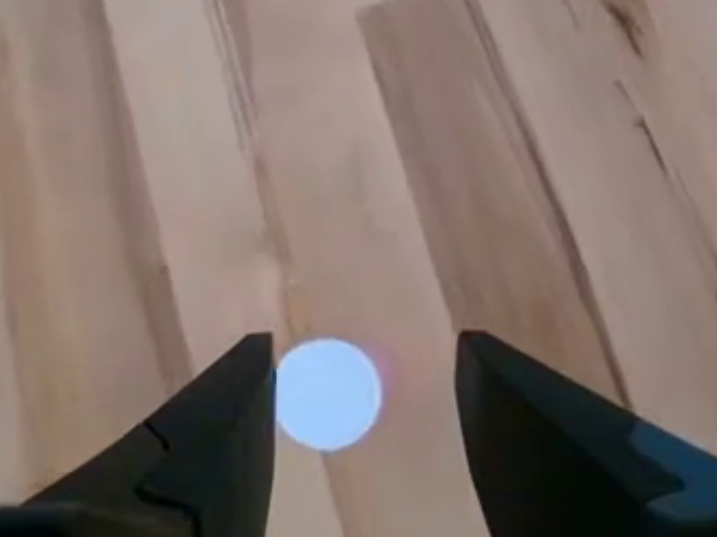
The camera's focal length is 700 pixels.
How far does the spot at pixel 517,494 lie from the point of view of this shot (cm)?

Maybe 8.5 cm.

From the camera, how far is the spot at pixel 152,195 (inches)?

Its depth is about 9.6 in.

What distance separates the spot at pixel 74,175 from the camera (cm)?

About 24.8 cm from the camera.

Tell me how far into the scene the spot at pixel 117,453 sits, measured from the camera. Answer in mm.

It's about 67 mm away.

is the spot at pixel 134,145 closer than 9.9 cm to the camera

no

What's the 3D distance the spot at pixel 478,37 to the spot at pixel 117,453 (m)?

My estimate is 0.199 m.

